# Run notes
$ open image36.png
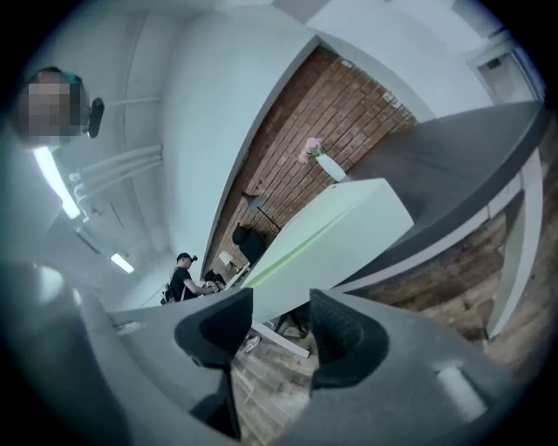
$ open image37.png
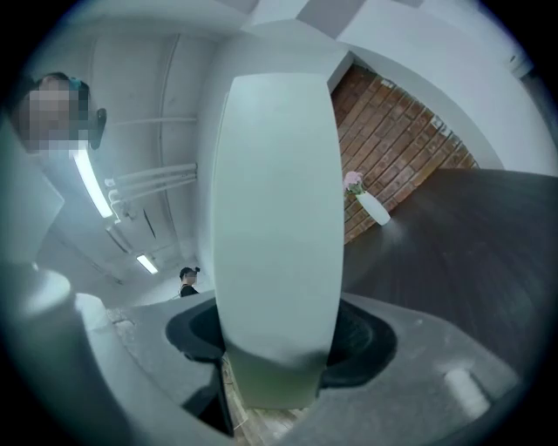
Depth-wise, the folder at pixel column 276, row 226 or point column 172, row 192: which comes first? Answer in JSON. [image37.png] {"result": "folder at pixel column 276, row 226"}
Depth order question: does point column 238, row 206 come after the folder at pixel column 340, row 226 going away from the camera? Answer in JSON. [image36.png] {"result": true}
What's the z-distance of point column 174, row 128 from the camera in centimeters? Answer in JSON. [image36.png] {"result_cm": 109.0}
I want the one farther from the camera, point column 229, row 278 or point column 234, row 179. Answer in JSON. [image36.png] {"result": "point column 229, row 278"}
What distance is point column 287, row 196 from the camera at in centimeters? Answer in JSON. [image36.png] {"result_cm": 106.0}
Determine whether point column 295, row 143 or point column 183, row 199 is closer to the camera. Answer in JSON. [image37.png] {"result": "point column 295, row 143"}
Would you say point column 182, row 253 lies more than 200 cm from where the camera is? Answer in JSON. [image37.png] {"result": true}
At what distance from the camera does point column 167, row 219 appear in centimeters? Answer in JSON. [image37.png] {"result_cm": 248.1}
